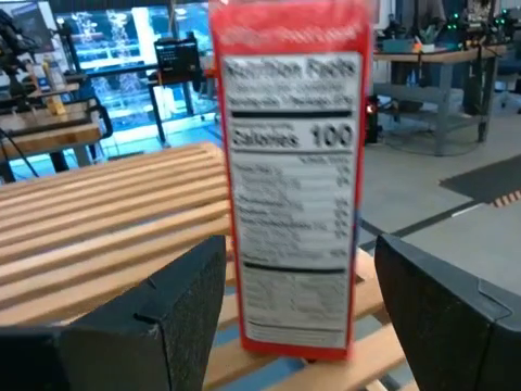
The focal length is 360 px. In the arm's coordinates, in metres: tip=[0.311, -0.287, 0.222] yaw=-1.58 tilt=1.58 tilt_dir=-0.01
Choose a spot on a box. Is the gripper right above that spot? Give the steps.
Box: at (291, 175)
Going straight down, the gripper lands at: (309, 254)
Gap right in the picture ≈ -0.005 m
Gap up in the picture ≈ 0.001 m
Picture right, in the arm's axes = (cos(yaw), sin(yaw)) = (cos(-1.58), sin(-1.58)) = (-0.009, -1.000)
Picture up, in the arm's axes = (-sin(yaw), cos(yaw)) = (1.000, -0.009)
Move = gap right × picture right + gap up × picture up = -0.005 × (-0.009, -1.000) + 0.001 × (1.000, -0.009) = (0.001, 0.005) m
Goal = tip + move = (0.311, -0.287) + (0.001, 0.005) = (0.312, -0.282) m
Length of the move = √(0.001² + 0.005²) = 0.005 m
Lined up (within 0.02 m)? 0.005 < 0.02, so yes
